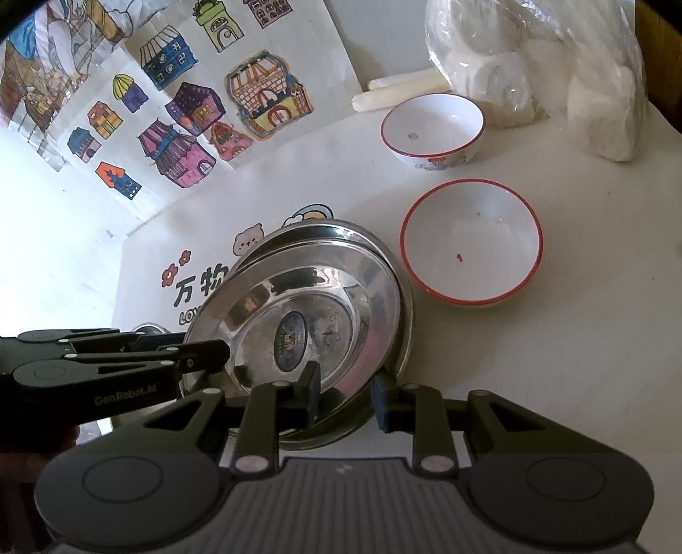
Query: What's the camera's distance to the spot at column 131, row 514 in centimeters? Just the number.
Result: 3.4
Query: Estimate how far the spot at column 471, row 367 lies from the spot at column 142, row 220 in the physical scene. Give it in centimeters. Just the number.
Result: 50.1
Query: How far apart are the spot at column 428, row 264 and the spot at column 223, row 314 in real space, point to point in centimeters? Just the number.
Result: 14.7
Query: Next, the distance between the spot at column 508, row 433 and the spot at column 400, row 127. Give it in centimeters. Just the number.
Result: 27.4
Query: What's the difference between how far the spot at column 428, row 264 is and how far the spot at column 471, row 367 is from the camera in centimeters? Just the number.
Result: 2.9
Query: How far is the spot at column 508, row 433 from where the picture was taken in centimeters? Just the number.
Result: 6.2
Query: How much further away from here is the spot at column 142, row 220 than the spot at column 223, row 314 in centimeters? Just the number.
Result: 21.7
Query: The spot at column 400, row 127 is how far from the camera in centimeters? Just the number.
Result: 26.0
